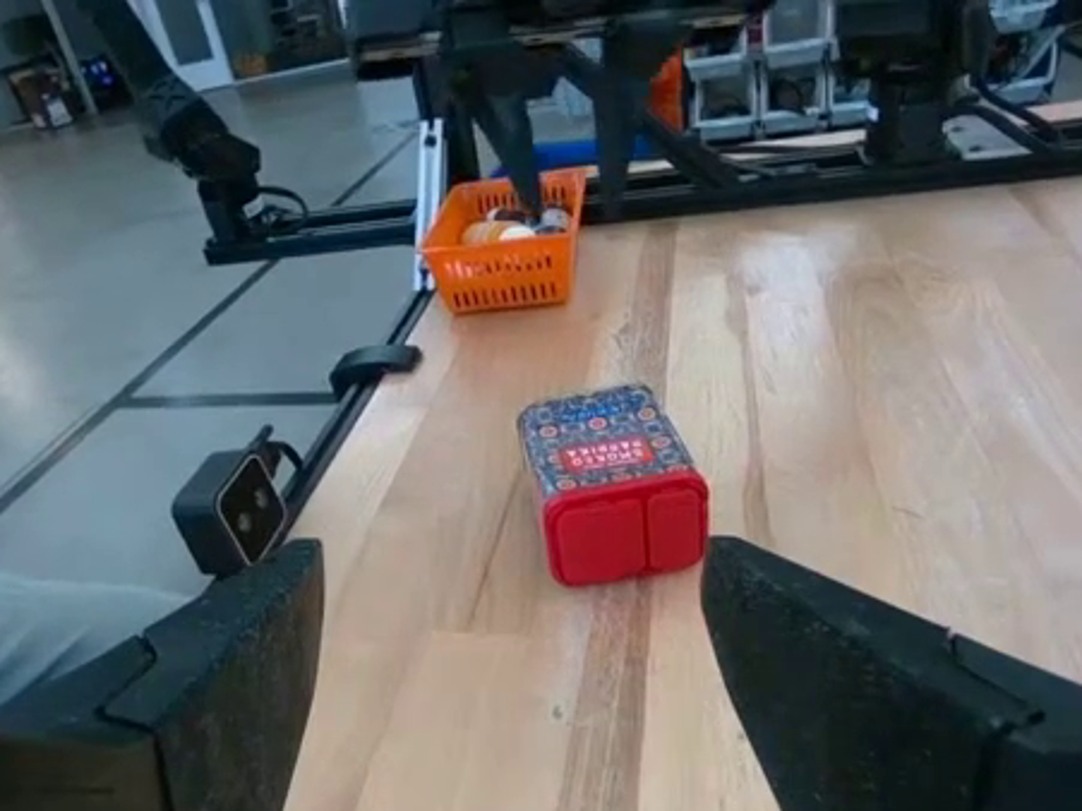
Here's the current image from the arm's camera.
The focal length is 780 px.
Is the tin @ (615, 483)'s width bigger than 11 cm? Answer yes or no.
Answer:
No
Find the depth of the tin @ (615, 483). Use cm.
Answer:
30.9
